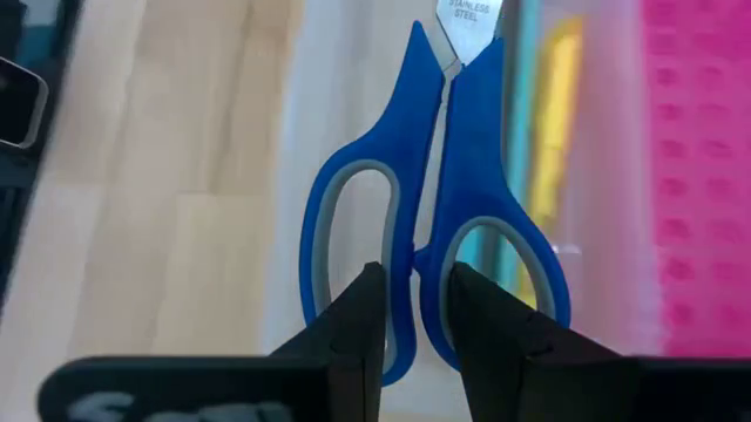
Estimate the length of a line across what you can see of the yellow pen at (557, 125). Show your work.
Physical size ≈ 1.5 cm
Edges: (534, 122), (571, 127)
Size in the image = √((571 − 534)² + (127 − 122)²) = 37 px
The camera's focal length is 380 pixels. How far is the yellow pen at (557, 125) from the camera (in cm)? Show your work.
Distance from the camera = focal length × physical size ÷ size in the image = 380 × 1.5 ÷ 37 = 15.4 cm
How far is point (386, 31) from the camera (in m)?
0.20
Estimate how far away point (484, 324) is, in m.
0.07
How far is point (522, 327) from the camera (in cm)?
6.8
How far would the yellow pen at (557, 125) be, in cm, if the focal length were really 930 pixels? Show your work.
Distance from the camera = focal length × physical size ÷ size in the image = 930 × 1.5 ÷ 37 = 37.7 cm
